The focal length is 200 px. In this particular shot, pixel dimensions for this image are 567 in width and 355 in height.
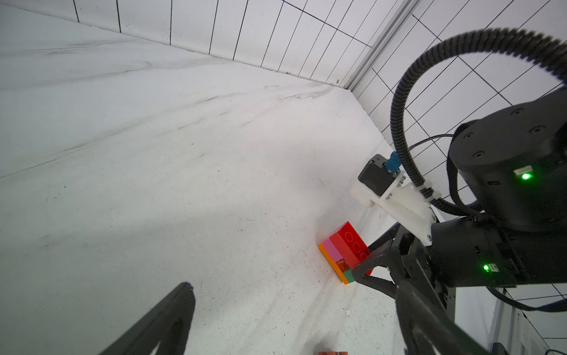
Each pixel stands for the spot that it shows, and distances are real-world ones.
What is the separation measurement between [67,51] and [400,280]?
48.2 centimetres

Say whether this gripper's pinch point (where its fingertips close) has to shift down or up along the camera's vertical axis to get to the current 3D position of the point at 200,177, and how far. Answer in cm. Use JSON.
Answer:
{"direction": "up", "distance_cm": 5.2}

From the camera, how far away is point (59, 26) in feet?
0.917

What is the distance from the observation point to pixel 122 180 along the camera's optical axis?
21.7 centimetres

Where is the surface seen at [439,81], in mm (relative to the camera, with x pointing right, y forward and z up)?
(413, 566, 257)

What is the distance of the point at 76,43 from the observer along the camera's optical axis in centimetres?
27.7

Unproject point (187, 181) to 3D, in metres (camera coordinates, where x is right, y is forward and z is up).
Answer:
(-0.135, 0.252, -0.004)

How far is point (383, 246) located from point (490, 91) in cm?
53.6

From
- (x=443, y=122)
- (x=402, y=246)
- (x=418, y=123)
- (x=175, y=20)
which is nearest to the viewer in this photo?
(x=402, y=246)

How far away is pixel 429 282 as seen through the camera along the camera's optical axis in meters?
0.171

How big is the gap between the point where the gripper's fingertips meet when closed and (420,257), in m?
0.144

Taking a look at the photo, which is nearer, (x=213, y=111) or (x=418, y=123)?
(x=213, y=111)

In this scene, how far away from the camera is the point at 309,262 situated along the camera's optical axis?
0.276m

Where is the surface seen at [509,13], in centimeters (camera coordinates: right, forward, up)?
(49.5, 45.7, 35.6)

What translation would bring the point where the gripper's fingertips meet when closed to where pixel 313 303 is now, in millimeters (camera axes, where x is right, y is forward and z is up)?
(24, 153, -96)

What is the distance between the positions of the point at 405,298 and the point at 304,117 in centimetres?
43.0

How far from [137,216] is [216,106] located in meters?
0.212

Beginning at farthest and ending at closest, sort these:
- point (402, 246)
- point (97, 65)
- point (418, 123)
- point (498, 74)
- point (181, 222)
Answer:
point (418, 123) → point (498, 74) → point (97, 65) → point (181, 222) → point (402, 246)

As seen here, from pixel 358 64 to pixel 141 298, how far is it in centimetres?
79.9

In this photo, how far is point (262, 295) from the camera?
0.225 metres

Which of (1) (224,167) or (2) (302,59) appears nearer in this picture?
(1) (224,167)

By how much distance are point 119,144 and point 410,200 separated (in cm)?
32.9

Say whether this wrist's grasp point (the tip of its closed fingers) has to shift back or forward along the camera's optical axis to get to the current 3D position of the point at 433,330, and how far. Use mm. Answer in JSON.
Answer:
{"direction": "back", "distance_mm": 27}

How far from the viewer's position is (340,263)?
27.5cm

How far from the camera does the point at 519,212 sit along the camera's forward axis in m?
0.121

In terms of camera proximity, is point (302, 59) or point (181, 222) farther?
point (302, 59)

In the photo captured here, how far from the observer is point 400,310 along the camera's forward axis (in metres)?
0.090
